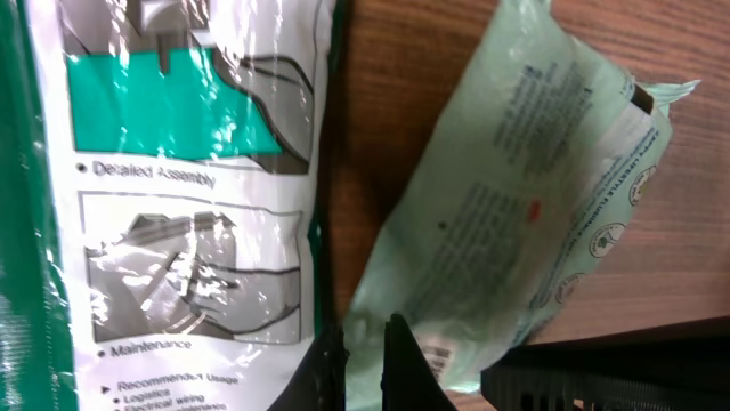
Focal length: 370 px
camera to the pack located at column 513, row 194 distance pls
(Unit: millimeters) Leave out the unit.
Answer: 120
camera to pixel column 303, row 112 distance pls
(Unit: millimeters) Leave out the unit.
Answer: 90
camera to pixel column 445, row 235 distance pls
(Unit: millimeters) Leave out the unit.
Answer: 117
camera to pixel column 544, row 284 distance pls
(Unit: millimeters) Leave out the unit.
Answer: 133
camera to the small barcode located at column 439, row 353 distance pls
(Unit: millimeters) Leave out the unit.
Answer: 126
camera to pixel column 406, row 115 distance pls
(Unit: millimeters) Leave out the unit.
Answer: 107
